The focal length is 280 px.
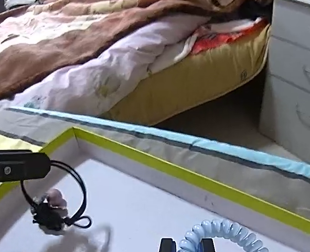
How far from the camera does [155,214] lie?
224 millimetres

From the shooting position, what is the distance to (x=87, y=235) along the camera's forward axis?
0.21m

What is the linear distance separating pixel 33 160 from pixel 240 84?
832 mm

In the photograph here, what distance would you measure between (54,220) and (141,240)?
0.252 ft

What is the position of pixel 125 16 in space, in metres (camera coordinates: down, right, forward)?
(-0.373, -0.106, 0.900)

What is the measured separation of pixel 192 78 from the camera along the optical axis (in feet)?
2.66

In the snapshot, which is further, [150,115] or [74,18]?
[74,18]

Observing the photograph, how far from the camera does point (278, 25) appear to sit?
80.3 centimetres

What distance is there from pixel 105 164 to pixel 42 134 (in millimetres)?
116

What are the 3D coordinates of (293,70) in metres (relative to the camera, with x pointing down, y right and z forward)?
(-0.199, 0.444, 0.831)

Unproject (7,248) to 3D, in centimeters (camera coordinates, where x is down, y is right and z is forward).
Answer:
(10.0, -13.3, 20.5)

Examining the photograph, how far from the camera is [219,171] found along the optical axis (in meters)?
0.26

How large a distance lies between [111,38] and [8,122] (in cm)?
41.9

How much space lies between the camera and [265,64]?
918 millimetres

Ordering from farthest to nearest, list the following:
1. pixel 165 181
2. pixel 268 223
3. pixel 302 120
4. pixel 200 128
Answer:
pixel 200 128 > pixel 302 120 > pixel 165 181 > pixel 268 223

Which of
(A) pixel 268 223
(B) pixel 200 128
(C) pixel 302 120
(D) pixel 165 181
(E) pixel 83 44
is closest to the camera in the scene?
(A) pixel 268 223

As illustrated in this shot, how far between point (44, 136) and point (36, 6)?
151.6 cm

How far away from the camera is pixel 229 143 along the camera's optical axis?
105.2 centimetres

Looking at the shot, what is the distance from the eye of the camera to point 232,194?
0.652 ft

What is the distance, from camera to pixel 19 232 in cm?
21.9

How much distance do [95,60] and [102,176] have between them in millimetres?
420

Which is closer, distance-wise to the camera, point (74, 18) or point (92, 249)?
point (92, 249)

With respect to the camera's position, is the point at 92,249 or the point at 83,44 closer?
the point at 92,249
